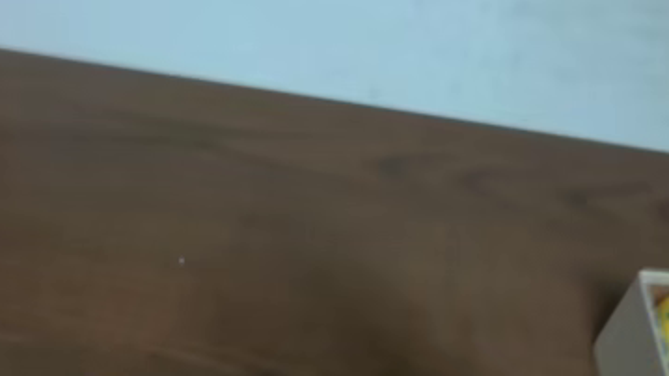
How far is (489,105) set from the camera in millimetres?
662

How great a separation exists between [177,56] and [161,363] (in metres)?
0.37

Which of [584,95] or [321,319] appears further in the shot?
[584,95]

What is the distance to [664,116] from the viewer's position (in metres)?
0.62

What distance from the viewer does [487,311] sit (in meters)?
0.49

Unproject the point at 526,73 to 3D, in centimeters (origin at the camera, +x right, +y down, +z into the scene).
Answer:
(20.5, -12.2, 62.6)

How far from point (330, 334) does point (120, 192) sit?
0.25 m

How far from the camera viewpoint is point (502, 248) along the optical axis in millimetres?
544

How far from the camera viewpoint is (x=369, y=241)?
549 mm

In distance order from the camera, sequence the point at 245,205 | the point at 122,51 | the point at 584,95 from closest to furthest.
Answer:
the point at 245,205 < the point at 584,95 < the point at 122,51

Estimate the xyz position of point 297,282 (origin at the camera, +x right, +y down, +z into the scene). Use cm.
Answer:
(-2.9, 7.9, 51.5)

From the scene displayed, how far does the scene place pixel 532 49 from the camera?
23.79 inches

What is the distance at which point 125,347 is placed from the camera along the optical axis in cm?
47.0

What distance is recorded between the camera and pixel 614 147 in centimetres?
65.5

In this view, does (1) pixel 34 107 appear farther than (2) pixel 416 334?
Yes

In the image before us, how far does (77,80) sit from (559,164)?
1.758 ft

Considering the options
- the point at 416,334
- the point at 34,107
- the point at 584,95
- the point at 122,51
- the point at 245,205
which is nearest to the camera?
the point at 416,334

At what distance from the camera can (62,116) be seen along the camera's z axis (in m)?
0.66

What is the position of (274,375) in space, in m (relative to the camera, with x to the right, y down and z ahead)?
(-0.042, 0.138, 0.453)

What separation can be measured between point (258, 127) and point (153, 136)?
104 mm

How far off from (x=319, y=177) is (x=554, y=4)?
0.28 metres

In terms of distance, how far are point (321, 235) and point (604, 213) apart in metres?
0.28

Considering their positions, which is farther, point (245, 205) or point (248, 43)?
point (248, 43)
